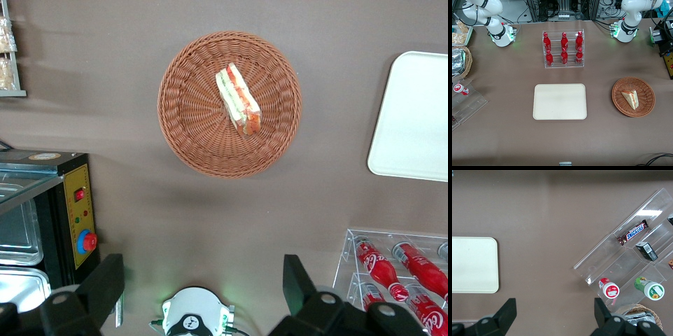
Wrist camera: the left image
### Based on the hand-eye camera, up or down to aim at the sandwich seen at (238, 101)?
up

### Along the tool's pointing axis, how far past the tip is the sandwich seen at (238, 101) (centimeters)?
35.5 cm

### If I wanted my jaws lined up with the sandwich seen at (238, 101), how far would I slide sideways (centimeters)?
right: 3.7 cm

